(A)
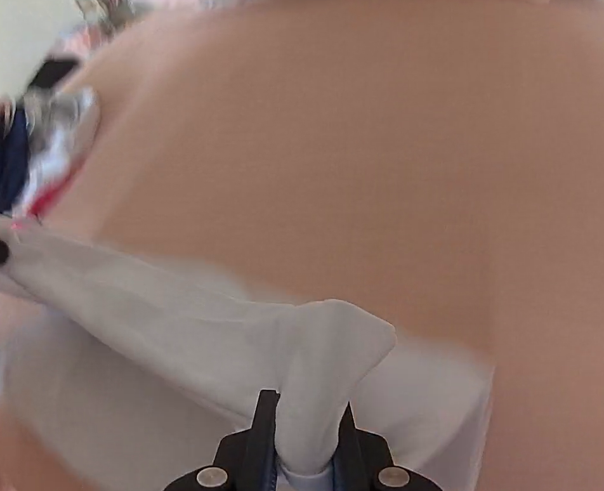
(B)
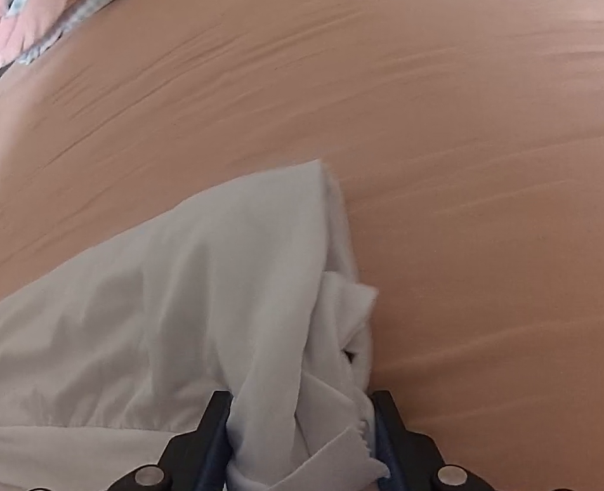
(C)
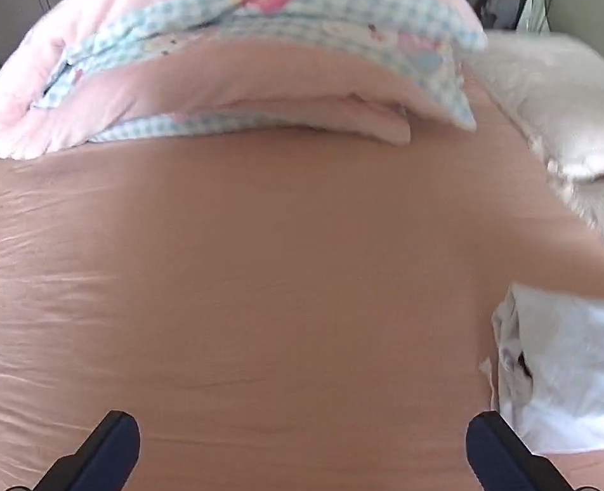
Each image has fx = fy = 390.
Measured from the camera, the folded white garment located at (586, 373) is 262 mm away.
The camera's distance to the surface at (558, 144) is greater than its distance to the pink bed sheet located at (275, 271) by 76 mm.
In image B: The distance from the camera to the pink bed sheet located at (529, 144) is 140 mm.
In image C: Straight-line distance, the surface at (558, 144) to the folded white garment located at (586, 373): 401 mm.
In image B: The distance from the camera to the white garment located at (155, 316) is 150 mm.
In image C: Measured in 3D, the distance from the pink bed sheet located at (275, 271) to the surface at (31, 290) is 381 mm.
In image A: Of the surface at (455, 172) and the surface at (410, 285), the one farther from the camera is the surface at (455, 172).
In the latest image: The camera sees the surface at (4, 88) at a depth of 544 mm.
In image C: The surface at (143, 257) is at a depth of 487 mm.
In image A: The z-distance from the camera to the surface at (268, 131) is 262 mm.
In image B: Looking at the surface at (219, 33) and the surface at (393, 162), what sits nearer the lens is the surface at (393, 162).
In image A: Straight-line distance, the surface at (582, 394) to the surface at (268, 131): 236 mm.
